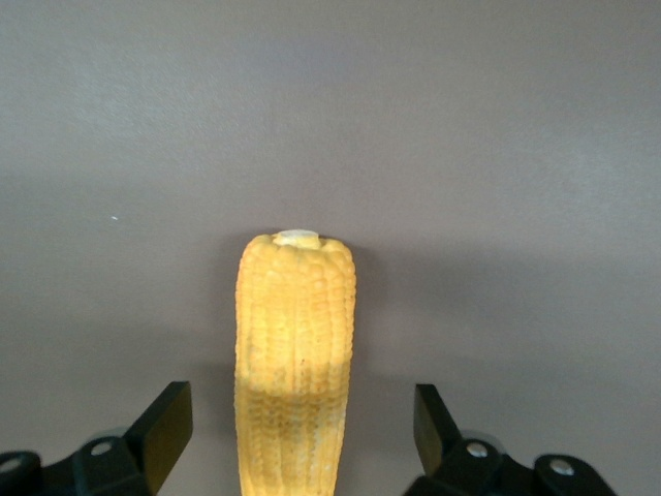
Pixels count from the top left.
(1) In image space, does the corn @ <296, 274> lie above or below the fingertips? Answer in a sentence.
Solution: In the photo, the corn @ <296, 274> is above the fingertips.
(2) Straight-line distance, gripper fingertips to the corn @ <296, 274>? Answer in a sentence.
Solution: The corn @ <296, 274> is located 5.1 centimeters from the end effector's fingertips.
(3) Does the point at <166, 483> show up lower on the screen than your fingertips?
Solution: Yes.
